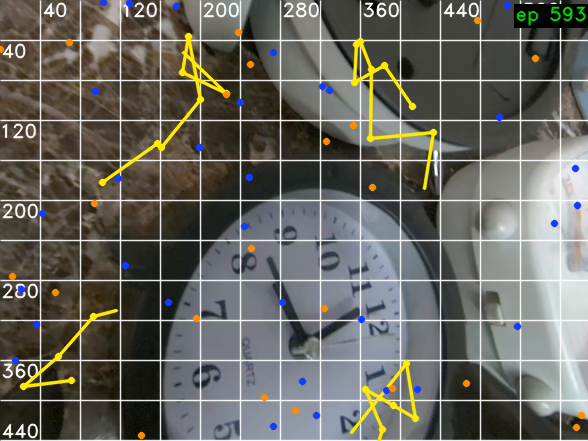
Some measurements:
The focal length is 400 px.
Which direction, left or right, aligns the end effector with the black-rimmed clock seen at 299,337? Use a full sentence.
In this image, the black-rimmed clock seen at 299,337 sits on the gripper's right.

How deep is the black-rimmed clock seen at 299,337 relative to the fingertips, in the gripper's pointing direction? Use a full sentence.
Along the tool axis, the black-rimmed clock seen at 299,337 sits beyond the tool tip by 0.017 m.

